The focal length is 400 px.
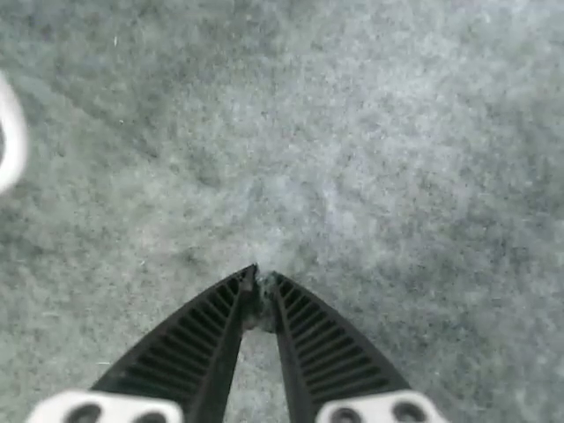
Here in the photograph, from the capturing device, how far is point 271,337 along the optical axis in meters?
0.135

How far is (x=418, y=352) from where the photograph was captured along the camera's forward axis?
5.21 inches

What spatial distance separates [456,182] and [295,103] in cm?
6.3

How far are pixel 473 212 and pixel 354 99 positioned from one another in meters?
0.057

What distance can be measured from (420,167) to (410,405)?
0.280ft

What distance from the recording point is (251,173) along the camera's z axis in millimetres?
142

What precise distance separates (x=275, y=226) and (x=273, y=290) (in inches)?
0.87

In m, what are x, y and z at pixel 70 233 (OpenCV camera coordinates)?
(-0.079, 0.008, 0.143)

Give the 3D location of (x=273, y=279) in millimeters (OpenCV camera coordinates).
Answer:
(-5, 21, 124)

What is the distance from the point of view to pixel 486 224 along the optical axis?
0.136 m

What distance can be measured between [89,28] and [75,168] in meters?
0.053

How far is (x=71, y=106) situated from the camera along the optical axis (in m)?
0.148

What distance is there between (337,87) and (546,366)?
0.117 meters

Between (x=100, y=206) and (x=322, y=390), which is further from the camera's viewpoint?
(x=100, y=206)

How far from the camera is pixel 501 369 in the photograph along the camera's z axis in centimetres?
13.0

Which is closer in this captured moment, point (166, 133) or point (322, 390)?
point (322, 390)

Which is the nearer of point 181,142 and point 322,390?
point 322,390

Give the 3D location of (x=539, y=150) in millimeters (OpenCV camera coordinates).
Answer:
(86, -21, 137)

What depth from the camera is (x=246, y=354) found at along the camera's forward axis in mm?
137

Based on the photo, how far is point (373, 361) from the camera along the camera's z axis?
0.300 ft

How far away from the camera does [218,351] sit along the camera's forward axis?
96 millimetres
